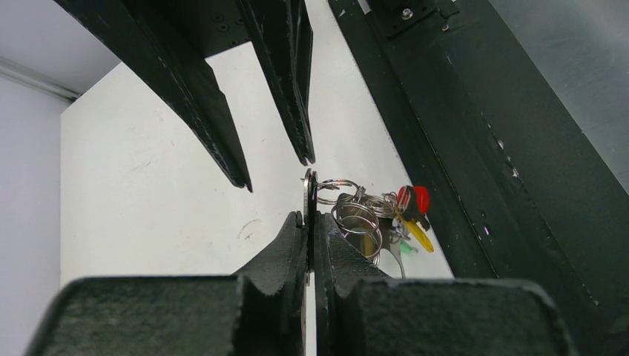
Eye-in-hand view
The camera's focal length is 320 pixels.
How far does the black rail at (475, 148) lie from the point of view of this shot (centimeters)? Number only.
34.4
Estimate how far the black rail at (475, 148) lies from the surface at (29, 325) in the physical scene. Give it in centimeters. Number only.
77.2
The surface at (61, 216): less than 100 cm from camera? True or false?
true
So how far away from us is the surface at (242, 232) in this picture (centimeters)? Number only.
45.4
